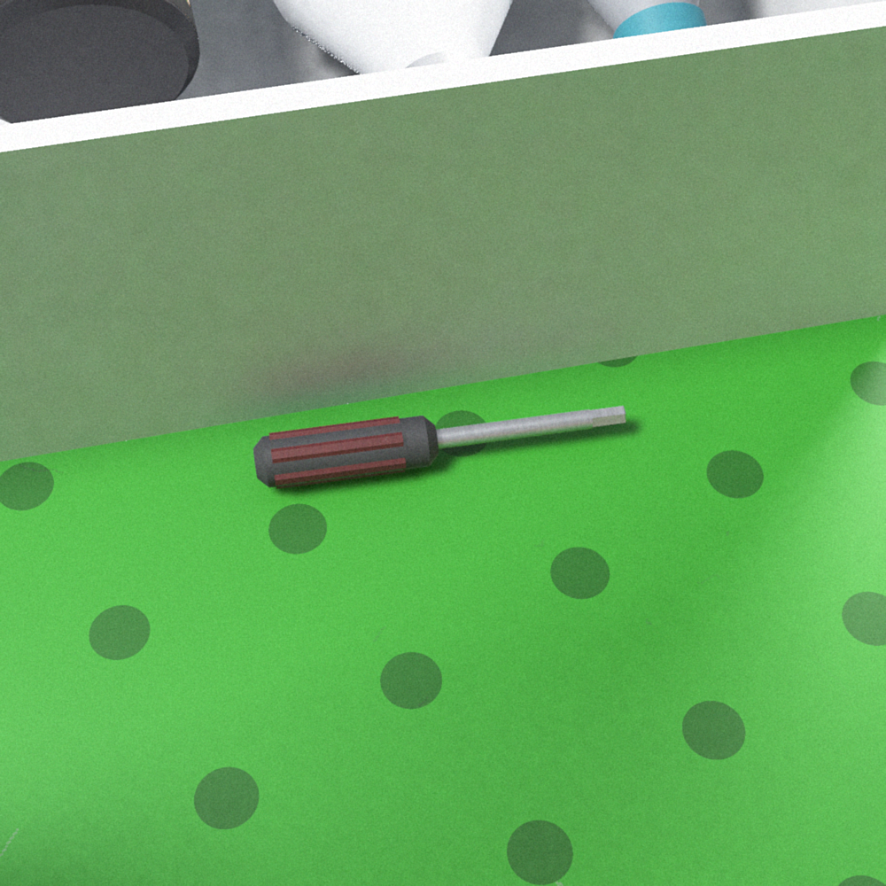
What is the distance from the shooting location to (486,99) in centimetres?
36.2

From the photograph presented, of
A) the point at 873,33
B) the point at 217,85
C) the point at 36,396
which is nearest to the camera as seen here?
the point at 873,33

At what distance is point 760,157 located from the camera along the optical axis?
39.9 cm

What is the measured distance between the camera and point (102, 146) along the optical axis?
0.349 meters

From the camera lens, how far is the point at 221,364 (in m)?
0.425

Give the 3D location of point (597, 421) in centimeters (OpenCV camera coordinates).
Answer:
(4.4, -0.6, 43.9)

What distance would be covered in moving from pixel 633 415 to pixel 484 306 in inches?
2.31

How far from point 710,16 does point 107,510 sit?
0.278 m

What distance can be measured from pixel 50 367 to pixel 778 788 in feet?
0.723

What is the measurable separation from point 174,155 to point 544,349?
0.453 feet

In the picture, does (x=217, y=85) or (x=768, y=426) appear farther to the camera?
(x=217, y=85)

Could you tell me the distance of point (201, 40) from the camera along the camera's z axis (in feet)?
1.754

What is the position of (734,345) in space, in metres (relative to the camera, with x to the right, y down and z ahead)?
(0.089, -0.030, 0.465)

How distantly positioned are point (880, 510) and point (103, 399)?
22.1cm

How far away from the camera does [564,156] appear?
0.384m

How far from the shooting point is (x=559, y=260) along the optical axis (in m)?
0.417

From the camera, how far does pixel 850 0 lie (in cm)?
45.7

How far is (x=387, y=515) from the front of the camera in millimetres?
432

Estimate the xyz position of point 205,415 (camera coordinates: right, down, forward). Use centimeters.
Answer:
(-6.9, -0.8, 44.3)

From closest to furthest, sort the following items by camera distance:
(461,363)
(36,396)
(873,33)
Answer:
(873,33), (36,396), (461,363)

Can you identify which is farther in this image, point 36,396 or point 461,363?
point 461,363

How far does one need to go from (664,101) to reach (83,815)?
0.751 feet

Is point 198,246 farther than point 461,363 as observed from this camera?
No
